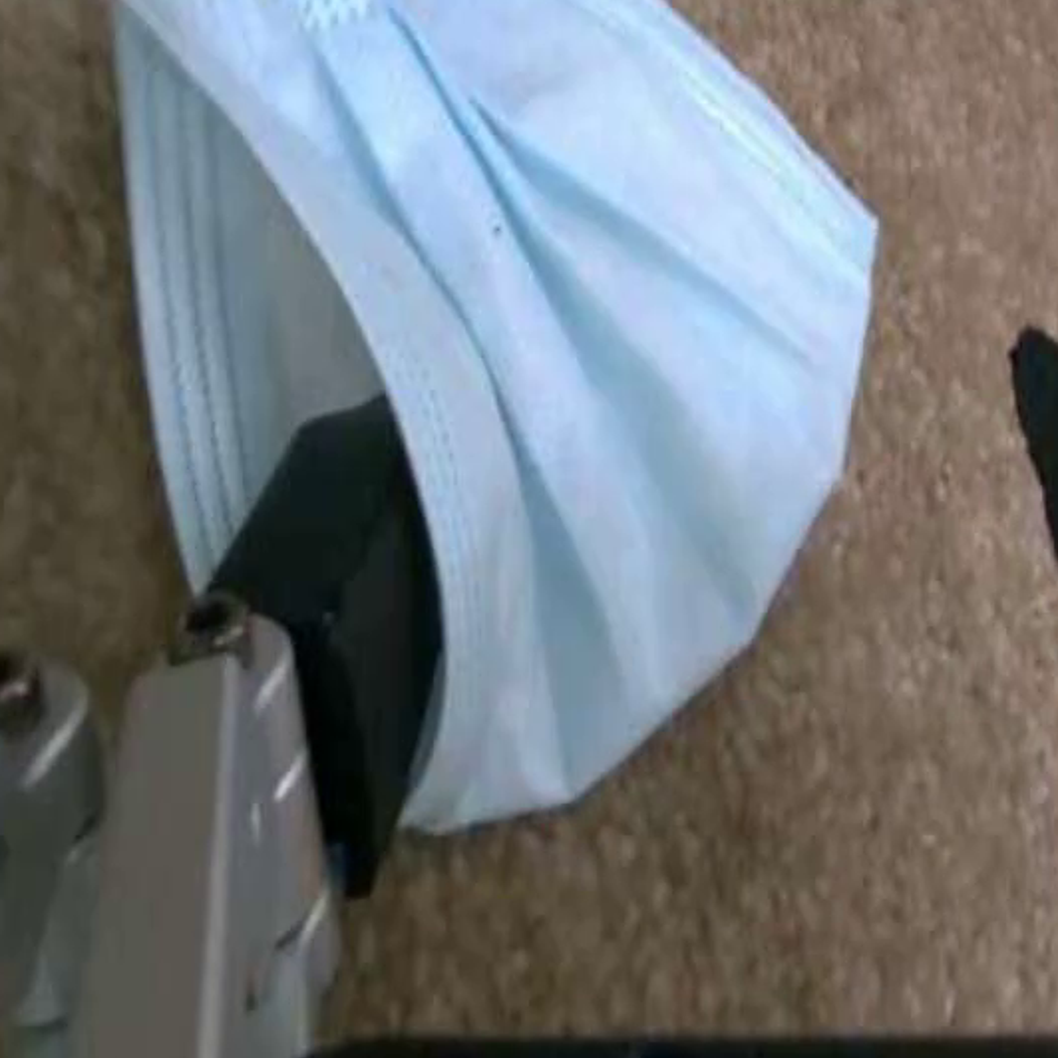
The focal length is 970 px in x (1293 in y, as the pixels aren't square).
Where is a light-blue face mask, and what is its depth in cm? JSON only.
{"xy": [470, 183], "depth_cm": 11.4}
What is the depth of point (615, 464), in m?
0.115
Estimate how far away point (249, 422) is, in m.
0.107
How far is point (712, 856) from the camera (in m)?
0.122
